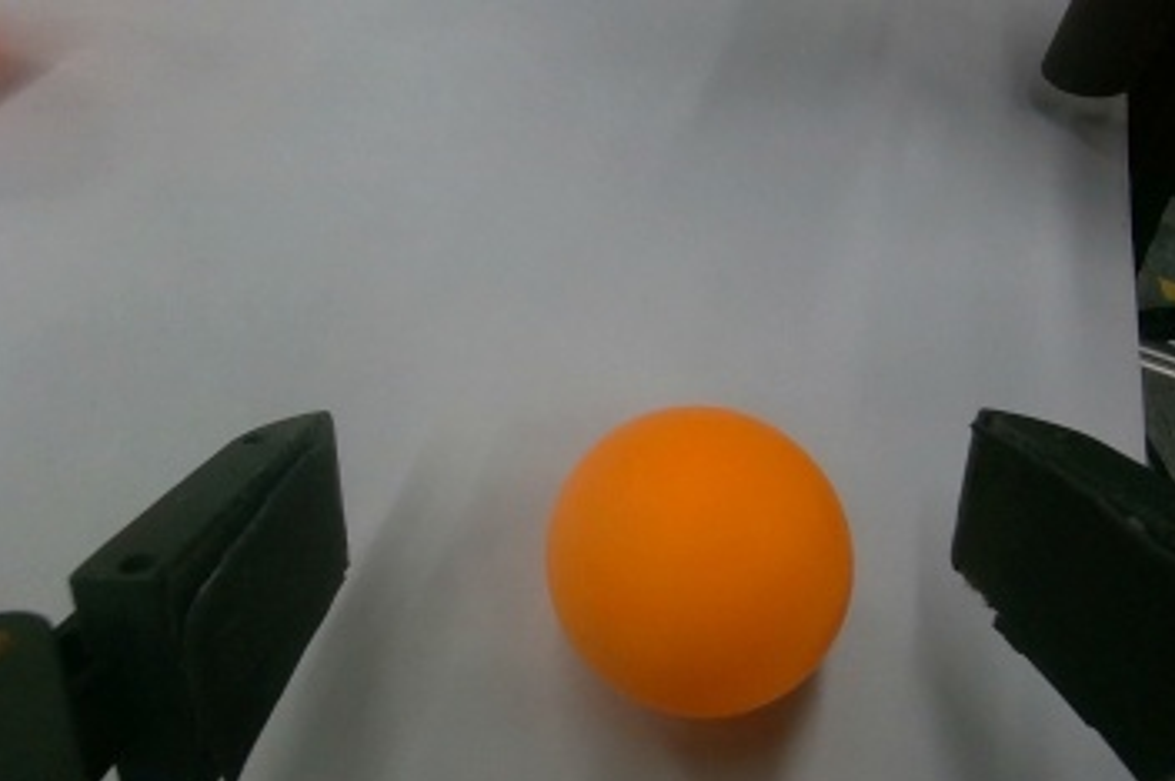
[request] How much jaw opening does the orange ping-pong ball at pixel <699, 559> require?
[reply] 1.5 inches
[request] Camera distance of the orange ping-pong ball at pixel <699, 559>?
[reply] 3.3 inches
